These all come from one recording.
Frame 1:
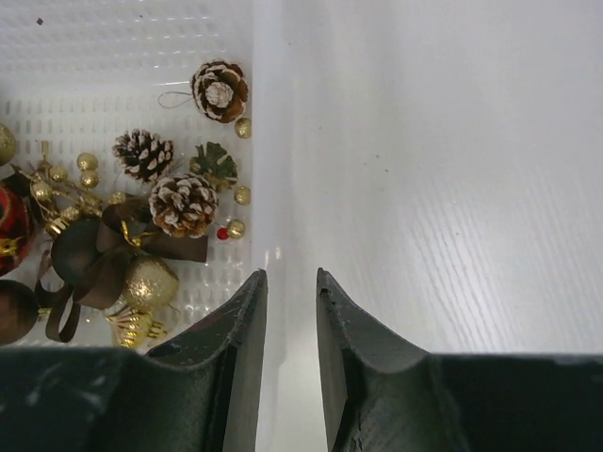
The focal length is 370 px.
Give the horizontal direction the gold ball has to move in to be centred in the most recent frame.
Right.
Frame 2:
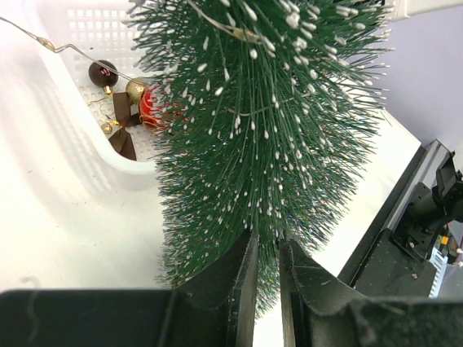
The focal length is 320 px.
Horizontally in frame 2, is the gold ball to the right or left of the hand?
Left.
